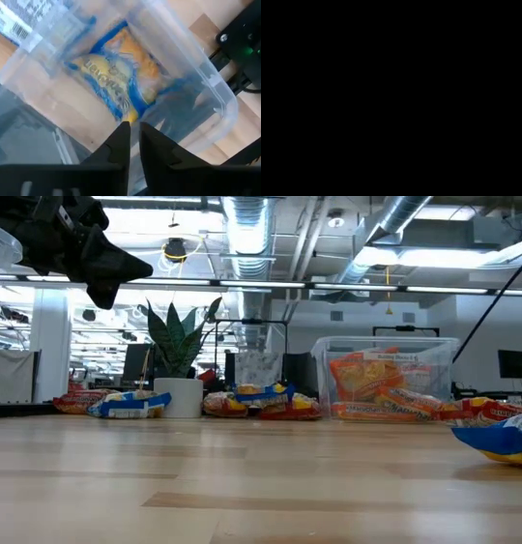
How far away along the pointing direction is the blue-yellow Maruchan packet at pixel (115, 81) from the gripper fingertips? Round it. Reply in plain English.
The blue-yellow Maruchan packet at pixel (115, 81): 20 cm.

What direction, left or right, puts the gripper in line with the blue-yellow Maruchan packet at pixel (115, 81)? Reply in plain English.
For the blue-yellow Maruchan packet at pixel (115, 81), it's left.

